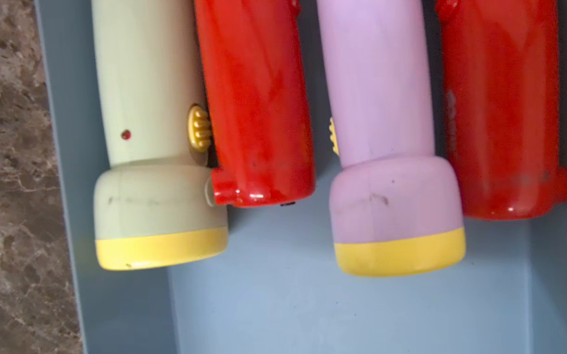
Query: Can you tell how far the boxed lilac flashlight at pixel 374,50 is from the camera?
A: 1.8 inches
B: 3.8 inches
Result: B
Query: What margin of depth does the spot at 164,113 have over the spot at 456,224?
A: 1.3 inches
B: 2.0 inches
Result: A
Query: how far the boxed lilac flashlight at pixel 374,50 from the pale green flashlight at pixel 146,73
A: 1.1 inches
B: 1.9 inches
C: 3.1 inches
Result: C
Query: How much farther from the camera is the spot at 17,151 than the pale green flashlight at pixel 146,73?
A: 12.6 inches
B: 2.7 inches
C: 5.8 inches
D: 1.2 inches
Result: B
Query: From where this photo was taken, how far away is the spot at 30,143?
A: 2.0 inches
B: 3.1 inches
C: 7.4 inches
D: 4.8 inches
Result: C
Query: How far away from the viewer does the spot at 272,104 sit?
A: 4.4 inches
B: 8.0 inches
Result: A
